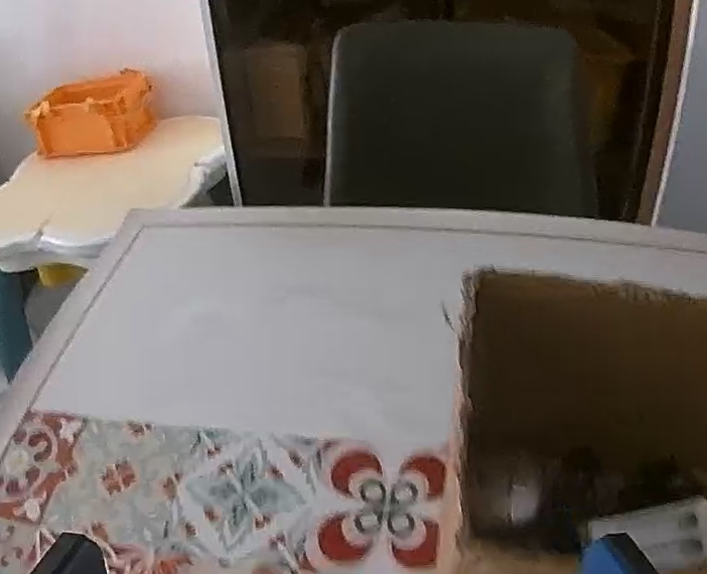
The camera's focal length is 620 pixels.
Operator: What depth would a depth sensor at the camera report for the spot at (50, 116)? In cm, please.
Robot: 136.0 centimeters.
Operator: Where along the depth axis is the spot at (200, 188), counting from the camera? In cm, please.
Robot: 124.2 centimeters.
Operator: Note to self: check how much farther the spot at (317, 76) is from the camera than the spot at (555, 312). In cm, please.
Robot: 89.7 centimeters.
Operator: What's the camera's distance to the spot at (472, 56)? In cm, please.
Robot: 84.2 centimeters.
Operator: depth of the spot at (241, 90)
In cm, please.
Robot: 119.5 centimeters.
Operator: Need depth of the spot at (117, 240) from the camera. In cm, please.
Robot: 62.5 centimeters.
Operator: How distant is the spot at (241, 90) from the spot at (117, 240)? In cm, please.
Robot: 66.7 centimeters.
